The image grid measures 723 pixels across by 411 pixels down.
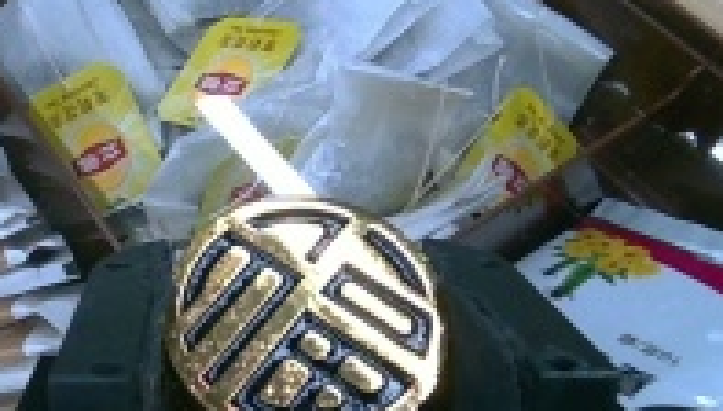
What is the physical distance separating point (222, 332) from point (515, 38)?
133 millimetres

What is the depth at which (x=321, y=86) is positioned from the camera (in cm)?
16.9

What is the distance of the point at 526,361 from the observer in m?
0.076

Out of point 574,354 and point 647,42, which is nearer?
point 574,354

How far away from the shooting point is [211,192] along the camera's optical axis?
0.159m

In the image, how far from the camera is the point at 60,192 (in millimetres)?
162

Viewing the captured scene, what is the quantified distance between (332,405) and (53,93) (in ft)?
0.419

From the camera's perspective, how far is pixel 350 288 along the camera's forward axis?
0.093m

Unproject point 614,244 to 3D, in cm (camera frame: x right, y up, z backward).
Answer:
(5.5, -0.9, -18.7)

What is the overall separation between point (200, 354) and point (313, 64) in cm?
9.6

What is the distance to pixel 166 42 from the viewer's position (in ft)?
0.629

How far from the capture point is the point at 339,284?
0.308 ft

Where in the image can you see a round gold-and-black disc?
[302,332]

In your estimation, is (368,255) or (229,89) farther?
(229,89)

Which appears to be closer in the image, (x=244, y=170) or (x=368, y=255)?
(x=368, y=255)

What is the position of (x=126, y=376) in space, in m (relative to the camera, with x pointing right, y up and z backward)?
(-0.021, -0.015, -0.069)

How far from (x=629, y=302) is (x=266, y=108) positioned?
0.270 ft

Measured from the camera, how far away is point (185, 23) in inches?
7.55
